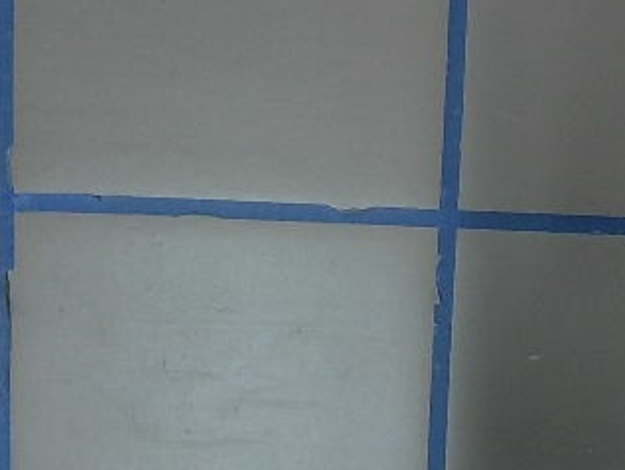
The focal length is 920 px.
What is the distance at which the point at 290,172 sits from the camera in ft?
1.663

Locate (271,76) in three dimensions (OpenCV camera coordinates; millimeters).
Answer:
(-22, -85, 502)

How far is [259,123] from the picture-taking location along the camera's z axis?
0.506 m

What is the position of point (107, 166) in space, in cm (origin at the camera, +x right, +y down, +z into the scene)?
(-11.0, -3.7, 52.0)

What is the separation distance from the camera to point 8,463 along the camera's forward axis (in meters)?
0.546

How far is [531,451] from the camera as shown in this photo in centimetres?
50.4

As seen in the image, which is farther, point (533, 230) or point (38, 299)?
point (38, 299)

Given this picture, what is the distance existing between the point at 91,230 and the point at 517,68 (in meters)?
0.248

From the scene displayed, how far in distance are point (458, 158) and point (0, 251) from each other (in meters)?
0.256

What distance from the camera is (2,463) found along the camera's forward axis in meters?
0.546

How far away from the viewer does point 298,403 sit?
0.520 m

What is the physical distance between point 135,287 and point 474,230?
0.621 feet

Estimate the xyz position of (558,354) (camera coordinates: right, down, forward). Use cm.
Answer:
(13.6, 6.6, 49.7)

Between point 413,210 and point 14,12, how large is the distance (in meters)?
0.237

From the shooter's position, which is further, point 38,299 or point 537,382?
point 38,299

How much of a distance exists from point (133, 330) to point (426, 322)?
0.534 ft

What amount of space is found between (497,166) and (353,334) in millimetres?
122

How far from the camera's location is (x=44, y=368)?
0.537 meters

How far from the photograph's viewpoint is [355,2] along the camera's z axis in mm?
492

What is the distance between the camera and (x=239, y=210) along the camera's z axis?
0.513 metres
